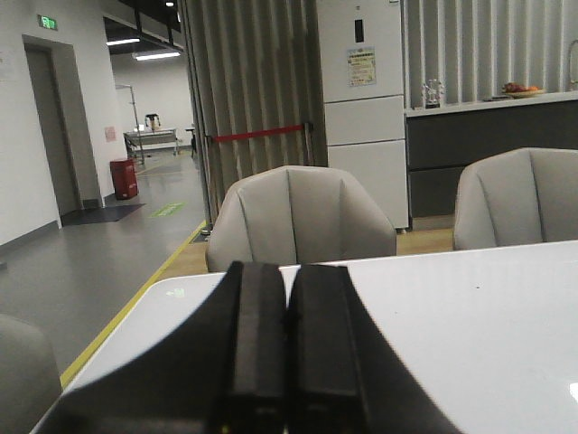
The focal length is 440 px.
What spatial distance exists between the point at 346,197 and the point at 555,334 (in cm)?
63.5

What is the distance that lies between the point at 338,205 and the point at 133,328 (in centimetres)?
61.3

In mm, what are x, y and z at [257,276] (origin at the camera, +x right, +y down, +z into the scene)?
(-8, 19, 104)

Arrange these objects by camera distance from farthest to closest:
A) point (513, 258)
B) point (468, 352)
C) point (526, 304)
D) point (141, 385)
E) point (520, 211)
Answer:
1. point (520, 211)
2. point (513, 258)
3. point (526, 304)
4. point (468, 352)
5. point (141, 385)

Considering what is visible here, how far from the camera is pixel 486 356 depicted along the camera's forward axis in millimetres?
573

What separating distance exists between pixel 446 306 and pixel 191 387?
0.717 meters

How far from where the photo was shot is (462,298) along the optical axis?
2.418 ft

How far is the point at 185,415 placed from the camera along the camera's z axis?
2.39 inches

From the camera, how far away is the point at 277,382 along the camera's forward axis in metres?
0.073

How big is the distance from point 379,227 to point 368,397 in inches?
41.85

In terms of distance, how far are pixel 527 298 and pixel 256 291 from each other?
2.426 ft

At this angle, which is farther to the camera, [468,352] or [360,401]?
[468,352]

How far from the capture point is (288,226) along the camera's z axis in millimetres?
1210

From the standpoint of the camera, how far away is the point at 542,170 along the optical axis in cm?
109.9

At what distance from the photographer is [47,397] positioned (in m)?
0.707

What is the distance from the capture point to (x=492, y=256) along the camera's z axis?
90.3 cm

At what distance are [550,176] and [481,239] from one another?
9.58 inches

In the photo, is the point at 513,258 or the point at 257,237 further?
the point at 257,237

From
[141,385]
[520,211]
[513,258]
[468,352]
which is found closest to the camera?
[141,385]

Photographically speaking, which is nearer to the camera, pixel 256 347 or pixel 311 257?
pixel 256 347

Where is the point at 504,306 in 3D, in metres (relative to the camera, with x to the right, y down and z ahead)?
(0.335, 0.170, 0.697)

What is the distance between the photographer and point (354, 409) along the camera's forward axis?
6.9cm

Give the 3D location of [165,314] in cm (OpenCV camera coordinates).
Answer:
(-22.4, 21.1, 80.2)
